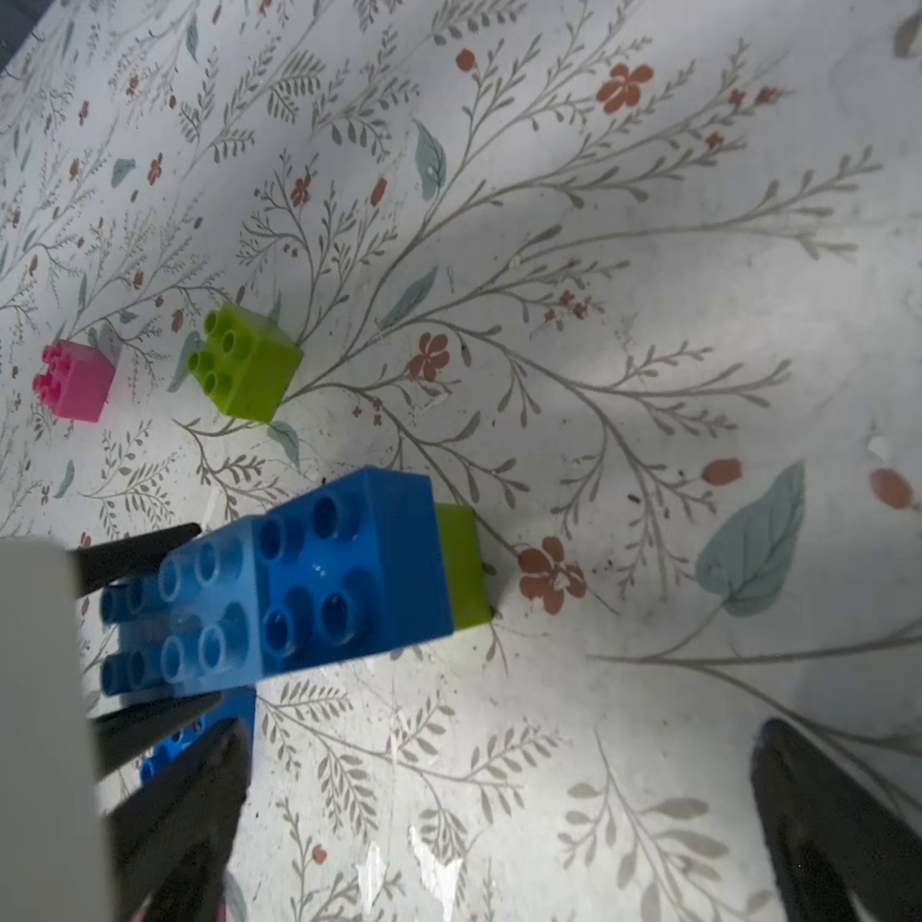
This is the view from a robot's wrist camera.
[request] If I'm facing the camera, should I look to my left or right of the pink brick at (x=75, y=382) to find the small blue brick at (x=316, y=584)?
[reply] left
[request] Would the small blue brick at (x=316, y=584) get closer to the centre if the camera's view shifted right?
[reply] no
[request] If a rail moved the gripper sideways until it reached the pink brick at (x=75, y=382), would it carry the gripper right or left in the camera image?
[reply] left
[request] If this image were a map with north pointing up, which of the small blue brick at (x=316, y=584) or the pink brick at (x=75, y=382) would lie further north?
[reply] the pink brick
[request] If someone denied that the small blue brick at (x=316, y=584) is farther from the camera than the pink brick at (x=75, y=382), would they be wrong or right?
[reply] right
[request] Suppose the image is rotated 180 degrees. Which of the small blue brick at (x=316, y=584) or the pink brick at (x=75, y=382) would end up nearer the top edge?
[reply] the small blue brick
